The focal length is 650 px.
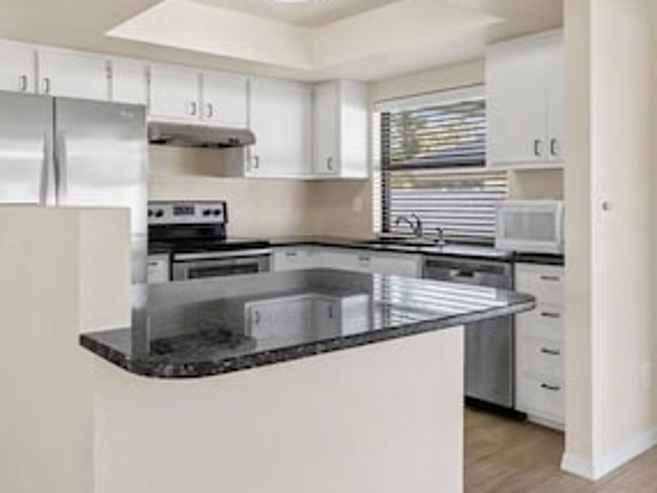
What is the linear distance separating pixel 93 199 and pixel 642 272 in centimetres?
284

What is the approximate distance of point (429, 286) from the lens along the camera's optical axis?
2.31 meters

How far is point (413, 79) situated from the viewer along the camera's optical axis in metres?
4.87

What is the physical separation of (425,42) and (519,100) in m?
0.67

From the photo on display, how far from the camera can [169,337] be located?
1467mm

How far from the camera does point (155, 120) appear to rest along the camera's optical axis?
166 inches

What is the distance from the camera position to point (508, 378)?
3.71 m

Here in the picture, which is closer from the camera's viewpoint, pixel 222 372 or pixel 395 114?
pixel 222 372

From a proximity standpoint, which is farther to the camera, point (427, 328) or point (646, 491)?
point (646, 491)

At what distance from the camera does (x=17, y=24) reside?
328cm

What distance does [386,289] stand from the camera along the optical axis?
7.27ft

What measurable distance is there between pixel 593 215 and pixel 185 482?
6.99ft

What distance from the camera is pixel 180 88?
4.35 meters

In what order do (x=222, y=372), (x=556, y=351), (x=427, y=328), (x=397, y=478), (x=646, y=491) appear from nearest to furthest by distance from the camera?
(x=222, y=372) → (x=427, y=328) → (x=397, y=478) → (x=646, y=491) → (x=556, y=351)

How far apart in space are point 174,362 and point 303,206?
14.5 feet

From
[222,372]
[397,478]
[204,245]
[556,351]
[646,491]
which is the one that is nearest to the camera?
[222,372]

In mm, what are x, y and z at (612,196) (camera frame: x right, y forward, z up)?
(1293, 3034, 238)

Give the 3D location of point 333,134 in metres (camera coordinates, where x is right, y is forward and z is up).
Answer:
(0.03, 5.01, 0.88)

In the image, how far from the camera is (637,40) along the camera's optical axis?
314 cm

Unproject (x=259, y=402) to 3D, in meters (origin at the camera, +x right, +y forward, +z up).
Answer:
(-0.18, 1.69, -0.40)

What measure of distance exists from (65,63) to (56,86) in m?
0.16

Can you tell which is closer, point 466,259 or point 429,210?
point 466,259

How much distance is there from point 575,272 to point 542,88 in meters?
1.26
